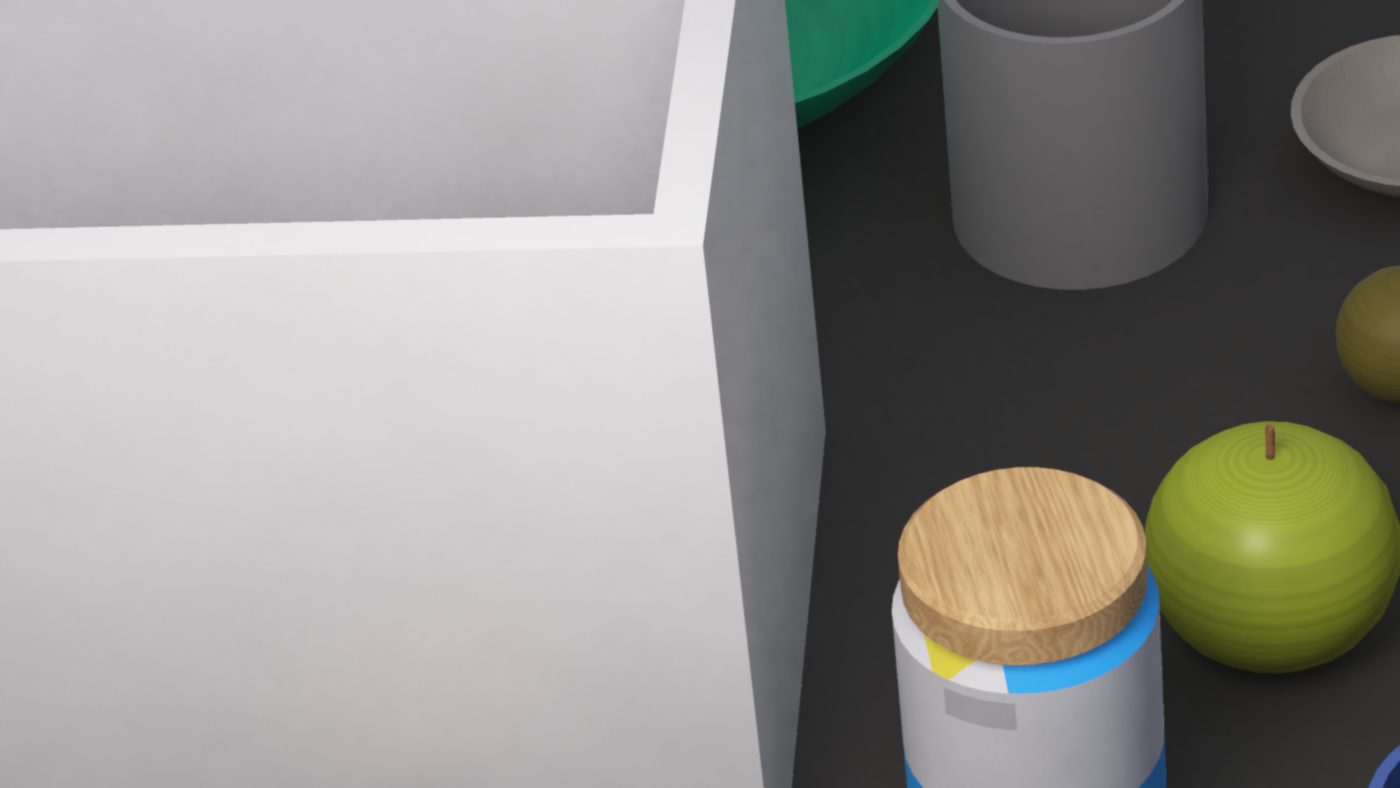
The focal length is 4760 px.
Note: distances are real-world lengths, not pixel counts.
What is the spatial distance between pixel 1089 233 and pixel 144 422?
14.65 inches

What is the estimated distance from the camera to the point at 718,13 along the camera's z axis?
1163mm

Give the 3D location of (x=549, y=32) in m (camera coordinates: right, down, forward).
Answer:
(-0.041, -0.098, 1.286)

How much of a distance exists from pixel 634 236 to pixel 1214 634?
24.3 centimetres

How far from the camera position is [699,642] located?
3.834 ft

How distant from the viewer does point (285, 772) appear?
120.8cm

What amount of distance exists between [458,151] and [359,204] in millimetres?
35

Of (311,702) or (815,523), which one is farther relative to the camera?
(815,523)

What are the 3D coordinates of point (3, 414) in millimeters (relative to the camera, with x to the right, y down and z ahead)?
(-167, 5, 1140)

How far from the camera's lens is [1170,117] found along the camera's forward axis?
139.7cm

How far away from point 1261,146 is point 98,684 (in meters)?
0.45

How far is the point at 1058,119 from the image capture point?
1384mm

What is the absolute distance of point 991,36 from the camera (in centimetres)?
137.6

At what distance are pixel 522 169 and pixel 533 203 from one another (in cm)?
1.2

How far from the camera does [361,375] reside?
1.12 metres

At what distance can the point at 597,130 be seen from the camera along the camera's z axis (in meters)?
1.30

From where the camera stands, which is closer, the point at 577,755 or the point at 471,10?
the point at 577,755

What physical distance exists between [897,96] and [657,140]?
0.22 meters

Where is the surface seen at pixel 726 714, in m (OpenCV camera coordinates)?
(0.007, 0.080, 1.183)

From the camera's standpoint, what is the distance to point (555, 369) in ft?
3.67
